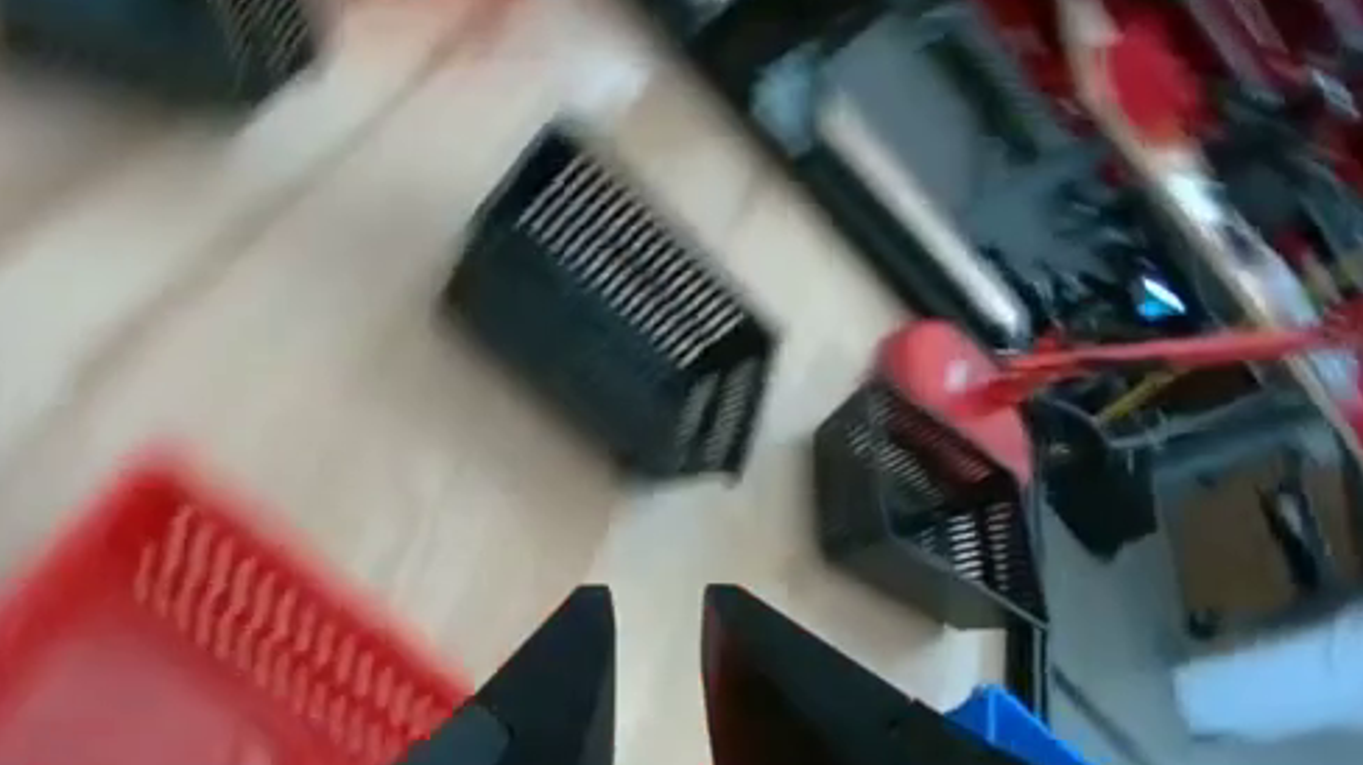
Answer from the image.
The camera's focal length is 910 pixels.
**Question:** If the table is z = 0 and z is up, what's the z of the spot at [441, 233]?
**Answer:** 0.0 centimetres

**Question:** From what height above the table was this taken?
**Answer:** 27.6 centimetres

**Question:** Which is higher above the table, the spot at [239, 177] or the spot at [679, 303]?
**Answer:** The spot at [679, 303]

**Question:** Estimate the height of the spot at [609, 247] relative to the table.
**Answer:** 2.5 centimetres

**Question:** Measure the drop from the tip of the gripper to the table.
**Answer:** 19.8 centimetres

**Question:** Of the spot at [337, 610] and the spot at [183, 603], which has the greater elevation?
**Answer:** The spot at [337, 610]

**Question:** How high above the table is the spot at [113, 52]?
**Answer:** 3.0 centimetres

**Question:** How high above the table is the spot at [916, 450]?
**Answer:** 2.2 centimetres

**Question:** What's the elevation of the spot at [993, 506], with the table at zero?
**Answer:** 3.0 centimetres

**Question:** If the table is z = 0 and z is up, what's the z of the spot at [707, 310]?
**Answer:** 3.4 centimetres

